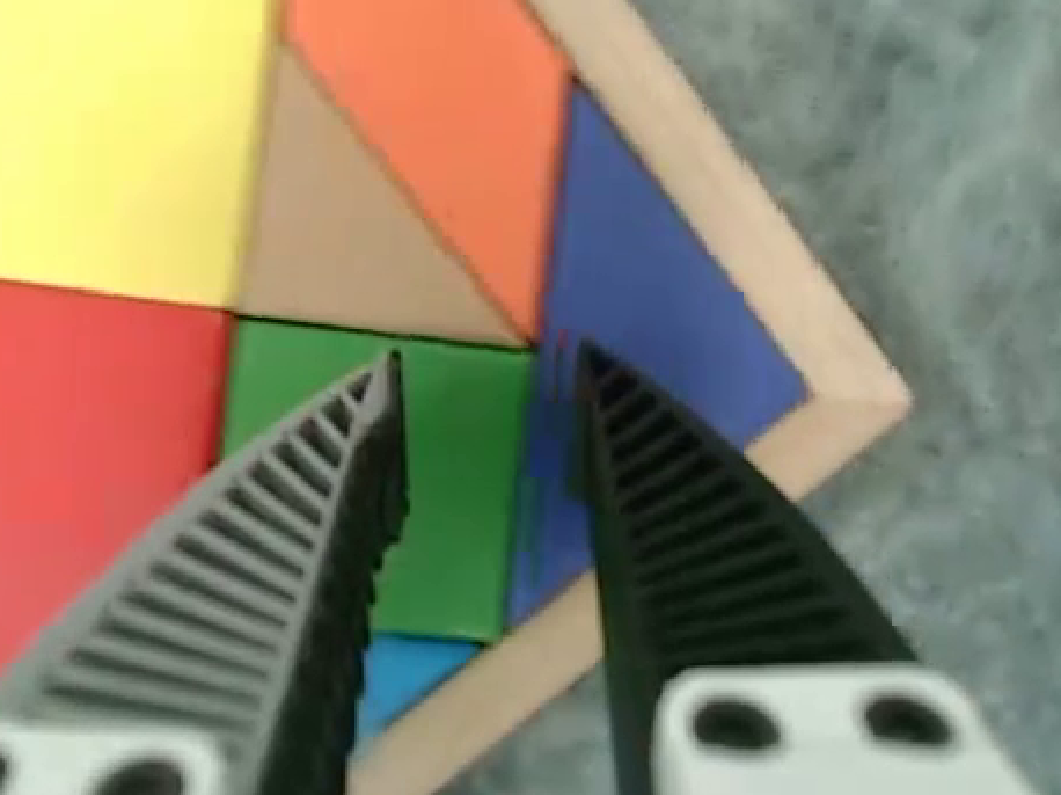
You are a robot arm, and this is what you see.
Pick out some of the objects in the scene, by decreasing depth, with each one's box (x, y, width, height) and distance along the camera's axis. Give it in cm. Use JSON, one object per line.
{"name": "blue triangle puzzle piece", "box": [507, 88, 299, 535], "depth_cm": 13.1}
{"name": "blue triangle puzzle piece", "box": [357, 635, 123, 107], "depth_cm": 13.1}
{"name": "green square puzzle piece", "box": [222, 320, 311, 322], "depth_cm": 13.0}

